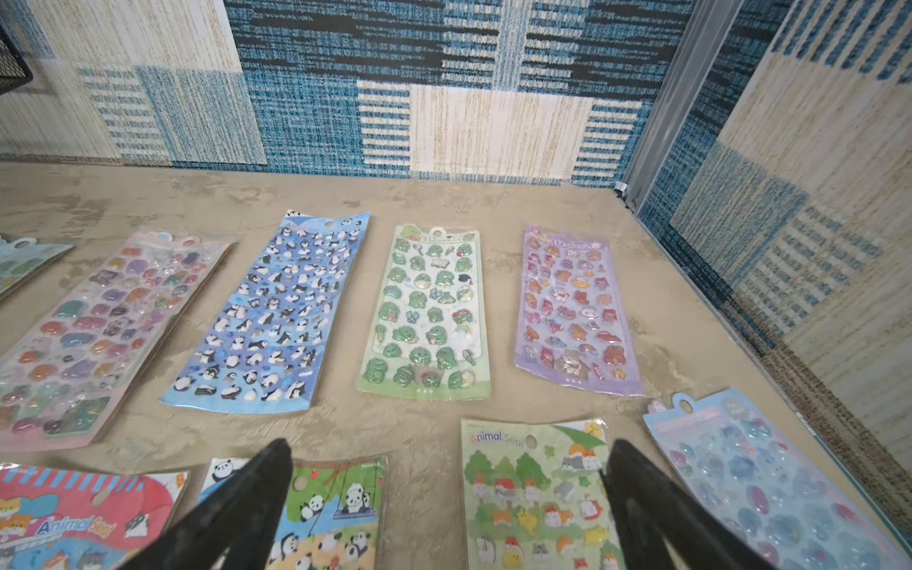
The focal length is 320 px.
Depth comparison of the panda sheet seen at x=336, y=513 and the blue penguin sheet seen at x=276, y=311: the farther is the blue penguin sheet.
In camera coordinates, the green animal sheet seen at x=532, y=494 has a depth of 19.2 centimetres.
The object referred to as the blue penguin sheet seen at x=276, y=311 is roughly 22.8 centimetres long.
